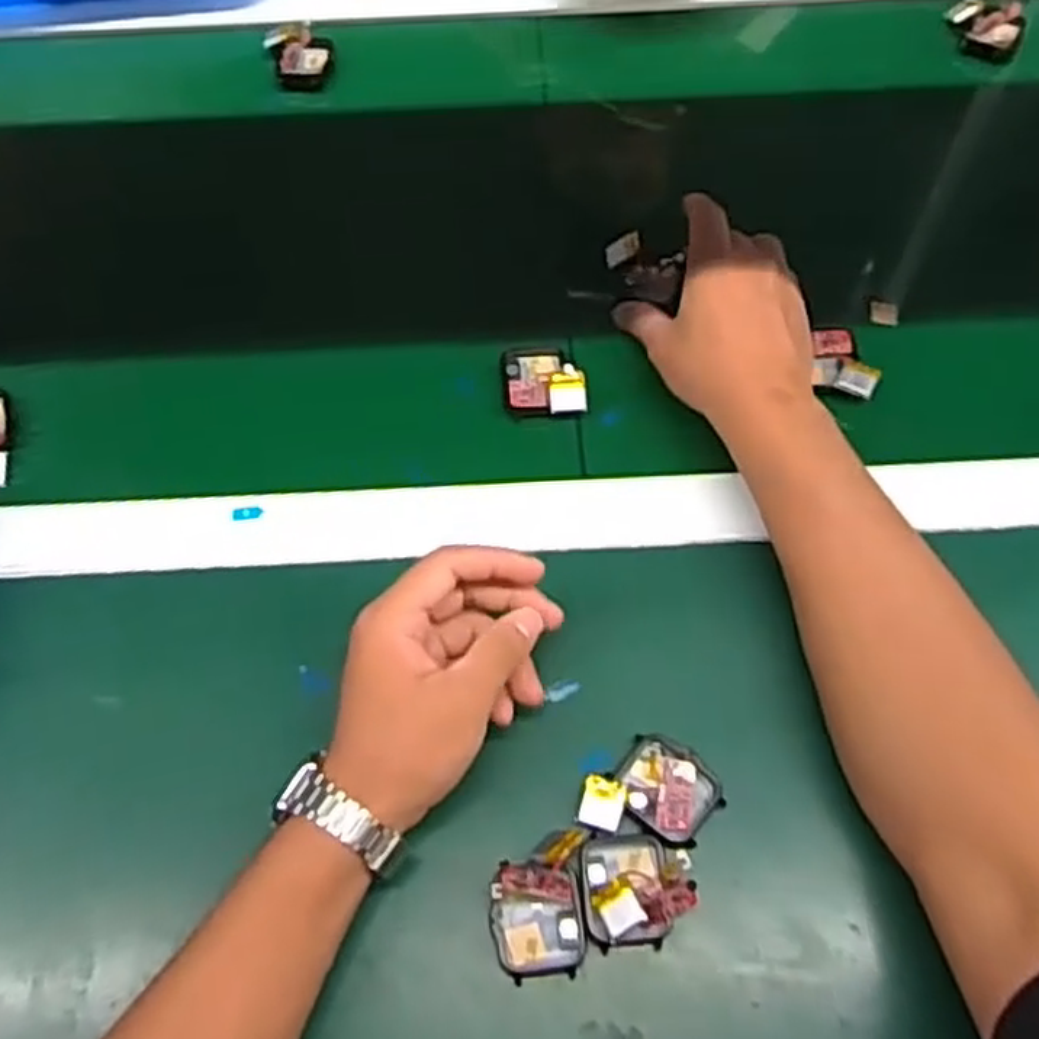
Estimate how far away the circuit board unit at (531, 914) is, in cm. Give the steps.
Opposite edges: (534, 859), (534, 976)
True size: about 5.0 cm
Size in the image = 976 - 859 = 117 px
Focal length: about 1000 px
Depth = focal length * true size / size in the image = 1000 * 5.0 / 117 = 42.7 cm
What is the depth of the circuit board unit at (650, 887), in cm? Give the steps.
Opposite edges: (582, 893), (697, 893)
True size: about 5.0 cm
Size in the image = 697 - 582 = 115 px
Depth = focal length * true size / size in the image = 1000 * 5.0 / 115 = 43.5 cm
